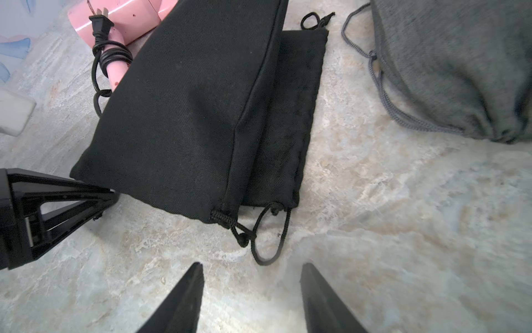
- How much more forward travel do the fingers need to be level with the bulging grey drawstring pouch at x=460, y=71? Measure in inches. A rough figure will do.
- 4in
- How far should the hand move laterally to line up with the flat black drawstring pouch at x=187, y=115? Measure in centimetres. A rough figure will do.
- 6cm left
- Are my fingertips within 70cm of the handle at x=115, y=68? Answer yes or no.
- yes
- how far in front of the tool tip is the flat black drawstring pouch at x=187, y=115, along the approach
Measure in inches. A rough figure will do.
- 4in
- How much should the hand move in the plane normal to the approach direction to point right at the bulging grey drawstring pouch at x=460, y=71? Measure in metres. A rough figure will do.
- 0.16m right, 0.08m up
